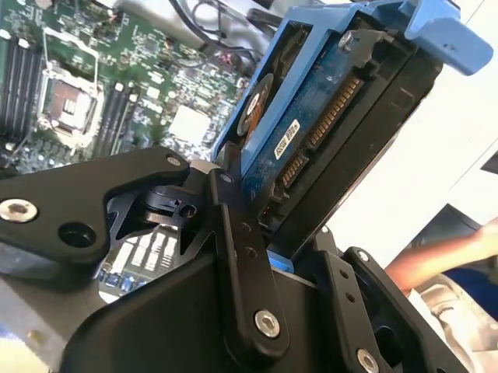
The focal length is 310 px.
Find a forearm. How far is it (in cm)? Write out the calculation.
Location: (417, 264)
Endpoints: (429, 244), (441, 272)
Size in the image = √((441 − 429)² + (272 − 244)²) = 30 px
Real size ≈ 8.1 cm
Depth = focal length × real size ÷ size in the image = 310 × 8.1 ÷ 30 = 83.7 cm
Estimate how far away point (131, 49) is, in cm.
39.9
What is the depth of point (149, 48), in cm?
40.1
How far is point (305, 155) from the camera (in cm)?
10.5
